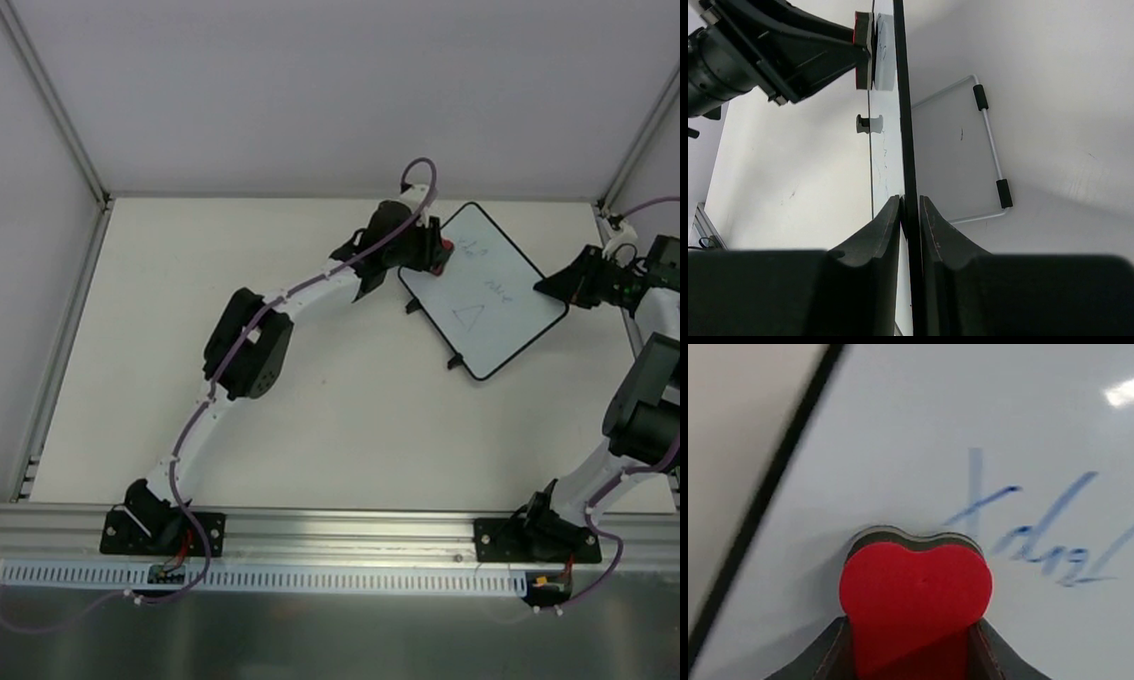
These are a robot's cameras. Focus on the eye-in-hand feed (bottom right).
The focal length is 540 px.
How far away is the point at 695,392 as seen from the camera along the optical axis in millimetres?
252

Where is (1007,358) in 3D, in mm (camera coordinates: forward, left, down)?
(137, -24, -38)

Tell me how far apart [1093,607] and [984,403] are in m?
0.069

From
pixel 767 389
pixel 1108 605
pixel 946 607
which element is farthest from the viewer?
pixel 767 389

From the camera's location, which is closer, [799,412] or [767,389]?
[799,412]

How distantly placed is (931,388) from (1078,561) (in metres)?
0.065

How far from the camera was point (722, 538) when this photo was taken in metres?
0.229

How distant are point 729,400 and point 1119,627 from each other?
19.8cm

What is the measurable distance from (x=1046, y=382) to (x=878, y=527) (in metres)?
0.057

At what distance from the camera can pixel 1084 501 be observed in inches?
5.89

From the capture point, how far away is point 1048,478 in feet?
0.480

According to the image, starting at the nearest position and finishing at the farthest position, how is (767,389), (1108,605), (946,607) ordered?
(946,607)
(1108,605)
(767,389)

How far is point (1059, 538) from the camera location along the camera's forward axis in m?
0.151

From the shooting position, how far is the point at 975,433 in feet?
0.462

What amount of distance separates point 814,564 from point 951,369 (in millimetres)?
61

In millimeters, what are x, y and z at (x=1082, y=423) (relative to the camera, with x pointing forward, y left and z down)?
(144, -46, -23)

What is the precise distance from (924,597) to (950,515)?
2.5 cm

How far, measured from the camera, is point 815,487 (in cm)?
13.8

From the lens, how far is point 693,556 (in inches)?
8.73

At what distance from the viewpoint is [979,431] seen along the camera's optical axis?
141 millimetres

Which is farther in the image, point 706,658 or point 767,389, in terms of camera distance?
point 767,389

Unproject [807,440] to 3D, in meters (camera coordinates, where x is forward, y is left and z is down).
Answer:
(0.136, 0.026, -0.017)
